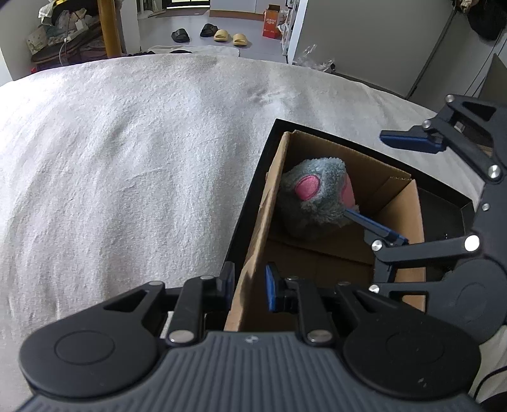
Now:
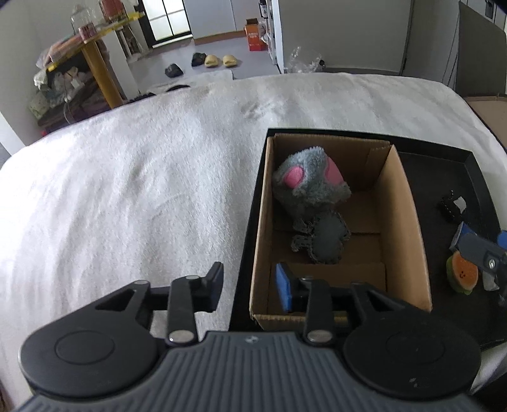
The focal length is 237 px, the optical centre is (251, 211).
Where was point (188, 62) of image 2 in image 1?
[198, 31]
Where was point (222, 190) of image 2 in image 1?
[211, 176]
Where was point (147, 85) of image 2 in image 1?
[150, 44]
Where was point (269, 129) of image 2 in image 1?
[278, 120]
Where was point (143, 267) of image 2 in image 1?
[104, 248]
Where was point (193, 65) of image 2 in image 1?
[202, 35]
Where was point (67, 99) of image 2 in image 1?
[66, 39]
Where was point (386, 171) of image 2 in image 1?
[398, 203]
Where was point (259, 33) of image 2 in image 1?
[277, 21]
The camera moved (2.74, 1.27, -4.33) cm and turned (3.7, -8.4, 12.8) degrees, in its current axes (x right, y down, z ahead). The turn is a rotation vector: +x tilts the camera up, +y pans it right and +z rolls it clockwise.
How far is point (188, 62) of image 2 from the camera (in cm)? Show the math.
In image 1: (198, 31)
Lens distortion: too large to triangulate
Depth by eye ≈ 167.8 cm
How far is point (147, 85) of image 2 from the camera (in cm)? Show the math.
In image 1: (150, 44)
Lens distortion: too large to triangulate
Depth by eye ≈ 156.3 cm
